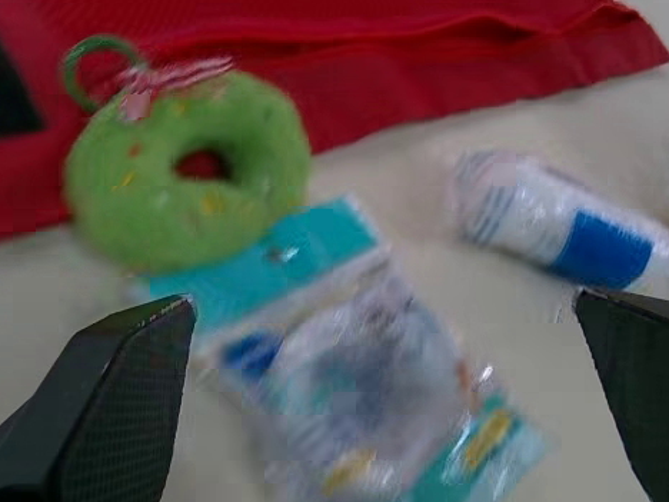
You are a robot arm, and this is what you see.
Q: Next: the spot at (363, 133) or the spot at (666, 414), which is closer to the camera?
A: spot at (666, 414)
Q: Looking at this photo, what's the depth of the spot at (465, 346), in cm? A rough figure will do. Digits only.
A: 17
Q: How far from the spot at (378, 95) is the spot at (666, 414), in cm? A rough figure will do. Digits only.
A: 18
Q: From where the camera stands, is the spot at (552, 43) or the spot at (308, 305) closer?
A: spot at (308, 305)
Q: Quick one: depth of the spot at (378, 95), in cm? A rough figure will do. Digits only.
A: 23
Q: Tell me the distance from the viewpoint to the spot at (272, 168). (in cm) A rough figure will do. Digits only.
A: 16
